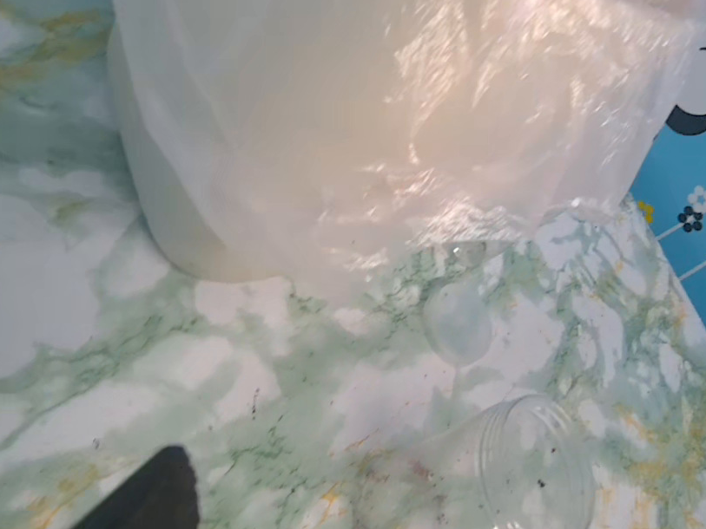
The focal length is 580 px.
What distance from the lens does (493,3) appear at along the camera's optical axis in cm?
15.1

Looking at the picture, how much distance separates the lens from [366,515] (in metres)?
0.36

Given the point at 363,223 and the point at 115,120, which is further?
the point at 115,120

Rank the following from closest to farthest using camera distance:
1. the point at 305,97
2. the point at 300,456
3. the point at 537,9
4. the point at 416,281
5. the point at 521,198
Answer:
the point at 537,9
the point at 305,97
the point at 521,198
the point at 300,456
the point at 416,281

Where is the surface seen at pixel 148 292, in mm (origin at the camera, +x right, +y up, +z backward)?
(-104, -10, -344)

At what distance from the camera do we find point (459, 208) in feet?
0.65

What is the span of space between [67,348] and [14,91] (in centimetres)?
13.6

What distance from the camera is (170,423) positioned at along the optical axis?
327 mm

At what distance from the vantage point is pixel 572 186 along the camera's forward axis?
0.22 meters

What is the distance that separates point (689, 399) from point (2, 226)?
613mm

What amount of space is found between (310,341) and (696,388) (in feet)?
1.54

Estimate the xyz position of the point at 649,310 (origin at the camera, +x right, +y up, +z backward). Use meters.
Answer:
(0.335, -0.050, -0.627)

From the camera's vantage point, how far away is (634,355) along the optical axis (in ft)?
1.90

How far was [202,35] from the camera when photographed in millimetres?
191

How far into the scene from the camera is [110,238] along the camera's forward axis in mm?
343

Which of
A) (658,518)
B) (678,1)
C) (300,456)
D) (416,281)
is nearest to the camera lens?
(678,1)

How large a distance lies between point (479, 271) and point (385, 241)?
31.8cm

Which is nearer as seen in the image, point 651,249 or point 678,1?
point 678,1

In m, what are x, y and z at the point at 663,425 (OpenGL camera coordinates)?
(0.302, -0.145, -0.554)

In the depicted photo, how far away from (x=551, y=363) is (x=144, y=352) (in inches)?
12.91

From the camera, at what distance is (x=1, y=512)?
0.928 feet

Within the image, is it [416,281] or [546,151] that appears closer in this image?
[546,151]

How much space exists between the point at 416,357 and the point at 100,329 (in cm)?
19.9
